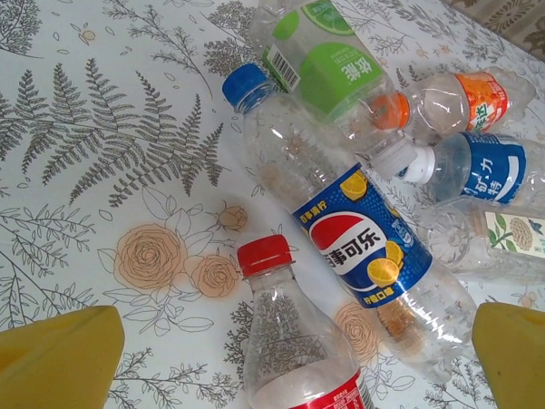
### Using the usual image convention with the origin at the top-left corner, which has a greater row index: the blue Pepsi label located at [363, 237] or the orange-label bottle located at [485, 95]?
a. the orange-label bottle
b. the blue Pepsi label
b

### When the gripper slides sideways to push the blue Pepsi label located at [363, 237], which side of the gripper trails, left or right, from the camera's view?
a. right
b. left
b

### If columns are counted from the image's right edge, is the orange-label bottle located at [485, 95]'s column number minus the blue Pepsi label located at [363, 237]'s negative or positive?
a. positive
b. negative
b

### Which has less clearance from the photo's top edge, the orange-label bottle located at [485, 95] or the blue Pepsi label located at [363, 237]?
a. the orange-label bottle
b. the blue Pepsi label
a

